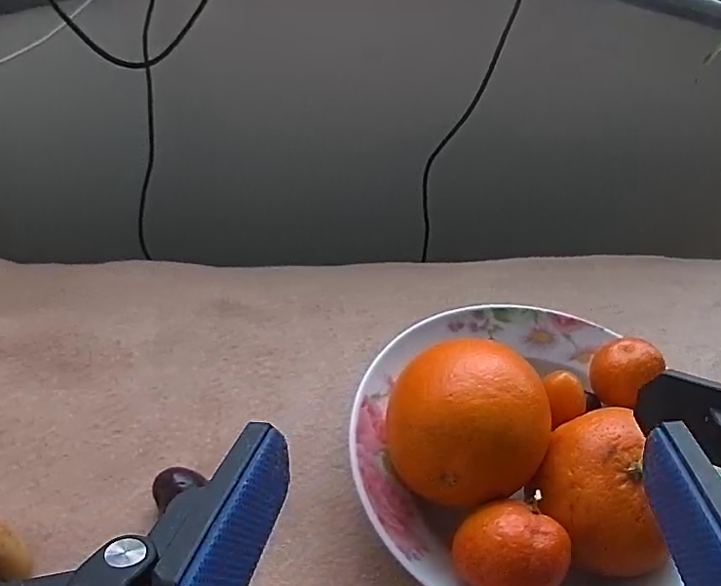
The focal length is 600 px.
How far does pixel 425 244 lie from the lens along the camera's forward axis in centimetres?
54.5

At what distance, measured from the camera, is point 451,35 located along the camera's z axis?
16.70 inches

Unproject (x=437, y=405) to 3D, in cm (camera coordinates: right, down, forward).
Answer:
(2.7, 3.9, 20.6)

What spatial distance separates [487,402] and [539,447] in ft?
0.098

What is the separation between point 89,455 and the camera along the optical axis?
0.243 metres

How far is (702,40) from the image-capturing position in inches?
18.04

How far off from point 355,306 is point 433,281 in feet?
0.189

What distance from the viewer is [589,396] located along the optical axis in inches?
10.70

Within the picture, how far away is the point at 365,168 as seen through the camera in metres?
0.483

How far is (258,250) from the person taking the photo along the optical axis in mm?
513

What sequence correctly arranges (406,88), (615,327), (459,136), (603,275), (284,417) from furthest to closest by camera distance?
1. (459,136)
2. (406,88)
3. (603,275)
4. (615,327)
5. (284,417)

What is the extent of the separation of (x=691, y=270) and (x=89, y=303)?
42.6cm

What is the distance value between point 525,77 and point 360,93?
5.47 inches

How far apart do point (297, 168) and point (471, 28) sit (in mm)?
174

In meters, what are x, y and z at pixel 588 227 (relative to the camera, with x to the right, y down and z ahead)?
(0.229, -0.066, 0.574)

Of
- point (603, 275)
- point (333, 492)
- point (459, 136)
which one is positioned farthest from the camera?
point (459, 136)

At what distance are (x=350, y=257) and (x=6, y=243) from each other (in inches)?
12.46

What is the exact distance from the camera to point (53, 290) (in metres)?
0.313

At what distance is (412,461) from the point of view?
0.685 ft

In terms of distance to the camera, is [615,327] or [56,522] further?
[615,327]

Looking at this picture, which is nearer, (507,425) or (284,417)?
(507,425)

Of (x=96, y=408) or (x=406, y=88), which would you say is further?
(x=406, y=88)

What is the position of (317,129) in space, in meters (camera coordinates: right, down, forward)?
(-0.036, -0.126, 0.453)
